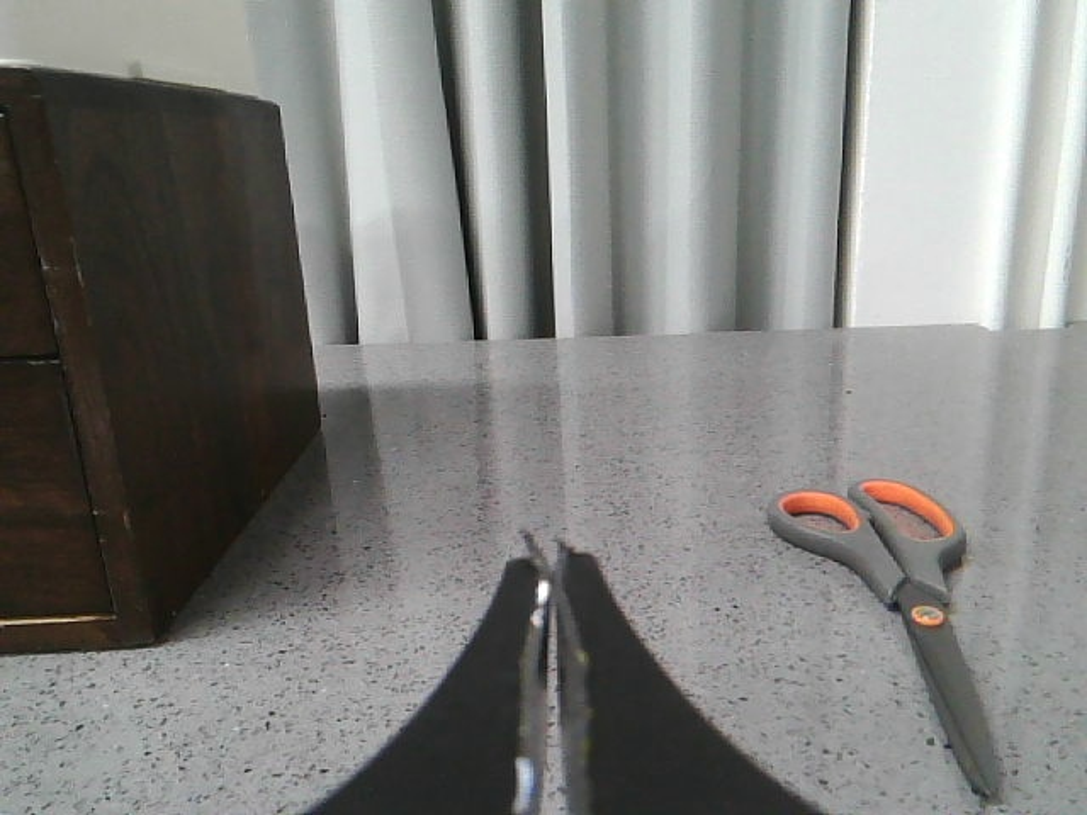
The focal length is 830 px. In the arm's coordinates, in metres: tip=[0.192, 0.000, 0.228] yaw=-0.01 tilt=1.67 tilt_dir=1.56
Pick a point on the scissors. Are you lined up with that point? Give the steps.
Scissors: at (901, 595)
Going straight down, the gripper lands: below the picture
Gap right in the picture ≈ 0.125 m
Gap up in the picture ≈ 0.178 m
Picture right, in the arm's axes = (cos(yaw), sin(yaw)) = (cos(-0.01), sin(-0.01)) = (1.000, -0.010)
Picture up, in the arm's axes = (-sin(yaw), cos(yaw)) = (0.010, 1.000)
Move = gap right * picture right + gap up * picture up = 0.125 * (1.000, -0.010) + 0.178 * (0.010, 1.000) = (0.127, 0.177) m
New position = tip + move = (0.192, 0.000) + (0.127, 0.177) = (0.319, 0.177) m
Length of the move = sqrt(0.127^2 + 0.177^2) = 0.218 m
Lined up (within 0.02 m)? 0.218 >= 0.02, so no
